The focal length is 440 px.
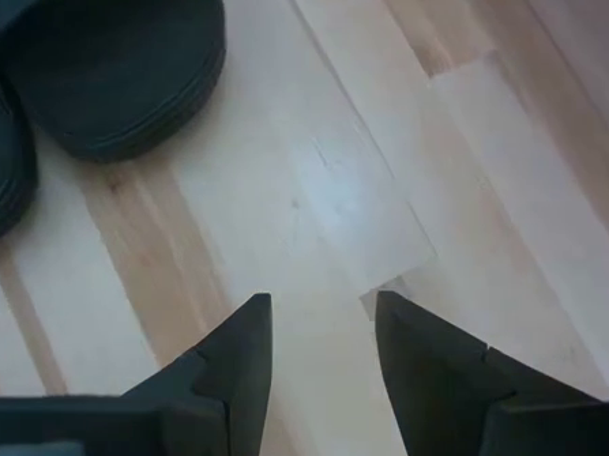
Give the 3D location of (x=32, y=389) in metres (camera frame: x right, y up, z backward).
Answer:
(-0.110, -0.065, -0.172)

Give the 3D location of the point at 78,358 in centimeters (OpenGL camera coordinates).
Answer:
(-9.3, -5.4, -17.7)

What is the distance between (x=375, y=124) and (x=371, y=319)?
94 mm

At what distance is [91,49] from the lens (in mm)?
169

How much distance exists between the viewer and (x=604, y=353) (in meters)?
0.216

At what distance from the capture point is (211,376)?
0.208 ft

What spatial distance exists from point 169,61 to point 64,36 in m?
0.041

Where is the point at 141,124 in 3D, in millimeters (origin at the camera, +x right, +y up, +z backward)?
(-65, 41, -172)

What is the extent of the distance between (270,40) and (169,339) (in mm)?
151

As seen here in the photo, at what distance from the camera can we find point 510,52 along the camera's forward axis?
0.792ft

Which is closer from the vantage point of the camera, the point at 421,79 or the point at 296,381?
the point at 296,381

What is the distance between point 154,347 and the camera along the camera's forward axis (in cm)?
18.3

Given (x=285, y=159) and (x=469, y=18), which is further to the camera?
(x=469, y=18)

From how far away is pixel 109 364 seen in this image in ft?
0.586

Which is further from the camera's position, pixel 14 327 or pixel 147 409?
pixel 14 327

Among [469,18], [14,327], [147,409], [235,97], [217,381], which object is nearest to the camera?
[147,409]

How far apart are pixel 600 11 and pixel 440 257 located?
17.7 centimetres

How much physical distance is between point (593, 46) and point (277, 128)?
7.30 inches

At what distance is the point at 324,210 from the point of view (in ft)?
0.679

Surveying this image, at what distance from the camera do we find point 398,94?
225 mm

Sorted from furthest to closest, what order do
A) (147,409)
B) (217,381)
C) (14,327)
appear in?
(14,327) → (217,381) → (147,409)

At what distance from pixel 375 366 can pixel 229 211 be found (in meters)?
0.095

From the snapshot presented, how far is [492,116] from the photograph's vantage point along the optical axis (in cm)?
23.2
